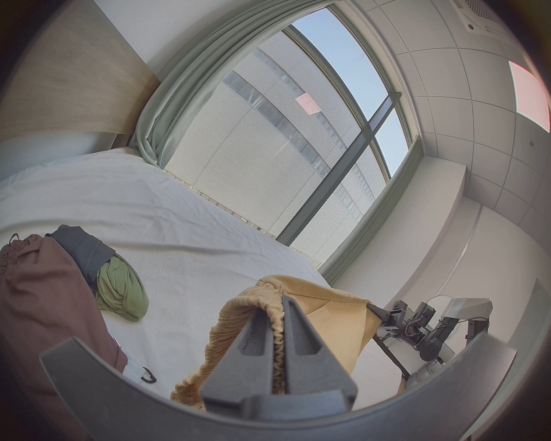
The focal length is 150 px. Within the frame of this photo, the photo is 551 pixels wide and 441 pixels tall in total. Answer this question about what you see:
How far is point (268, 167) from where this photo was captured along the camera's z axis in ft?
4.149

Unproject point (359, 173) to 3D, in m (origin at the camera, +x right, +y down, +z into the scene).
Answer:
(0.998, -0.553, 1.548)

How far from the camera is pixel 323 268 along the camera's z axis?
1.798 m

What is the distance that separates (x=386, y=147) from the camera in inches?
60.09

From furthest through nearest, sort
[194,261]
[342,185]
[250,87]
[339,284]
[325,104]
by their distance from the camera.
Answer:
[339,284]
[342,185]
[325,104]
[250,87]
[194,261]

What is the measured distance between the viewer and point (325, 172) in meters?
1.512

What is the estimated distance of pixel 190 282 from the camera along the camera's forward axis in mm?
367

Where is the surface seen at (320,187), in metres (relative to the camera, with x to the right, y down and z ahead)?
(0.490, -0.346, 1.520)

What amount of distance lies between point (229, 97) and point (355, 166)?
4.654 ft

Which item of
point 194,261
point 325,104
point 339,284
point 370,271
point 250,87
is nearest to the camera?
point 194,261

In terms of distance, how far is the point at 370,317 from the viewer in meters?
0.293

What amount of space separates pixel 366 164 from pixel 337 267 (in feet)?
4.466

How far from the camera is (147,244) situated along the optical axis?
13.61 inches

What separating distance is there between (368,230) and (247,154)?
68.11 inches

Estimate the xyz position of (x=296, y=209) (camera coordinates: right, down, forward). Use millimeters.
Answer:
(234, -114, 1571)

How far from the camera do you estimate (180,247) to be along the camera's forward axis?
448mm

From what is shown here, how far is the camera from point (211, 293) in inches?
15.26

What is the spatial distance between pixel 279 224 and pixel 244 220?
379mm

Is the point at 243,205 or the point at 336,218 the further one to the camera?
the point at 336,218

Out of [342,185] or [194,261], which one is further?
[342,185]

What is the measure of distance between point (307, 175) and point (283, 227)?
23.68 inches

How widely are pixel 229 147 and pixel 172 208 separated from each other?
2.320 feet

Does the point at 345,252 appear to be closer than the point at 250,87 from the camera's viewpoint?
No
